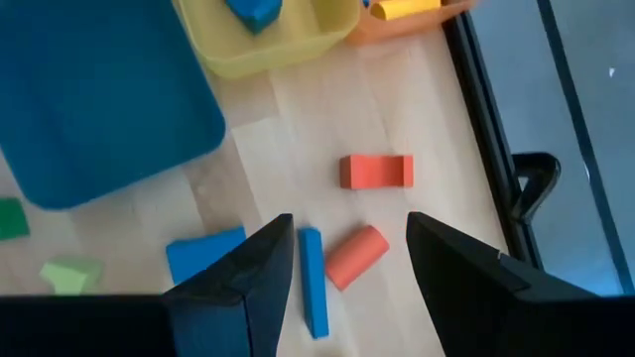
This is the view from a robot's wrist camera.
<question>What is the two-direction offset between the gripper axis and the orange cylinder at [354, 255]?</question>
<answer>right by 22 mm / down by 107 mm</answer>
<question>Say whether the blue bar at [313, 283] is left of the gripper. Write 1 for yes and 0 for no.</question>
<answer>1</answer>
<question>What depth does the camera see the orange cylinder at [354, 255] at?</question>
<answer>284 mm</answer>
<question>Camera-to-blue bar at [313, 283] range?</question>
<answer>271 mm</answer>
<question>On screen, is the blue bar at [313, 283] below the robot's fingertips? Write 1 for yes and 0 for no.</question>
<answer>1</answer>
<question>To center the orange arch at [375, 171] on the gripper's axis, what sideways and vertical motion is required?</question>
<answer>right by 43 mm / down by 43 mm</answer>
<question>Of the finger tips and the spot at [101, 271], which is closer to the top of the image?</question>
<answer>the finger tips</answer>
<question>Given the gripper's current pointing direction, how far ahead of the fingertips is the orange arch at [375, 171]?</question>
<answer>189 mm</answer>
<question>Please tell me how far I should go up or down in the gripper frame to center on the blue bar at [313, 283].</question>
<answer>down by 121 mm</answer>
